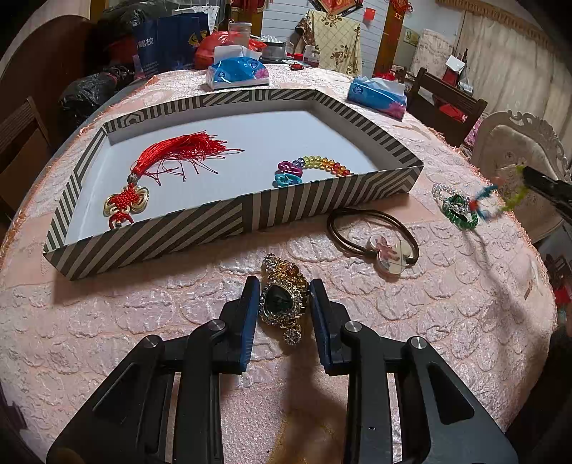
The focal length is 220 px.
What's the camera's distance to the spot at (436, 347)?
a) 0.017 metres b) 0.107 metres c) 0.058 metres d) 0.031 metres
b)
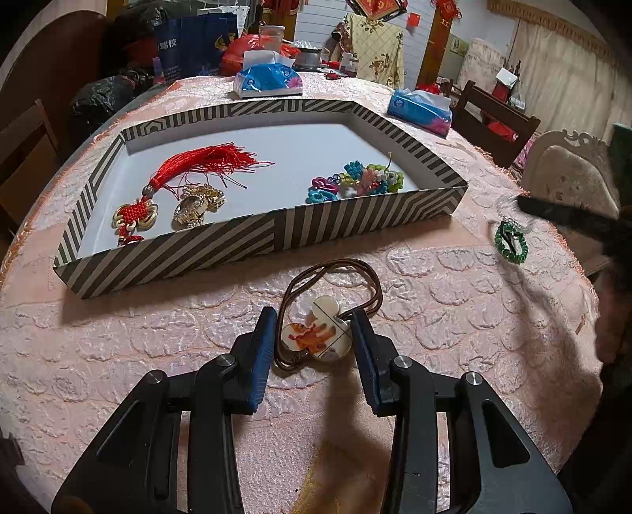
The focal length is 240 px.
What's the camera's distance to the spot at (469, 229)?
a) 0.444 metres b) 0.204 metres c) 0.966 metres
b)
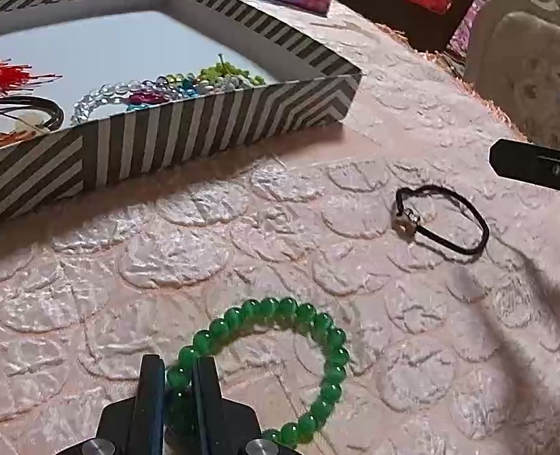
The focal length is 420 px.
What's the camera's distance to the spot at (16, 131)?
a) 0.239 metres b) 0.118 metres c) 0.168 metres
c)
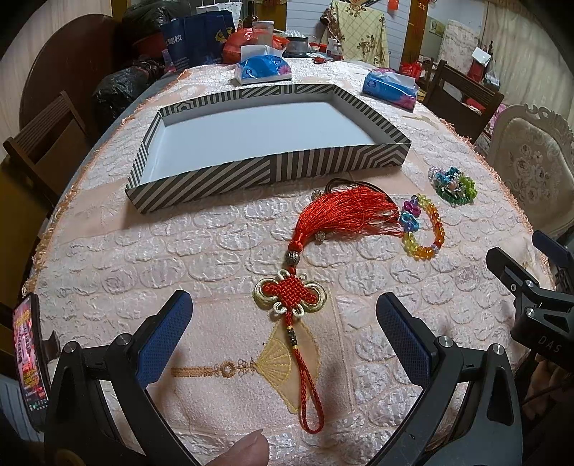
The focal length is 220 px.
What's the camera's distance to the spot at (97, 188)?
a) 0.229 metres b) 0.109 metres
a)
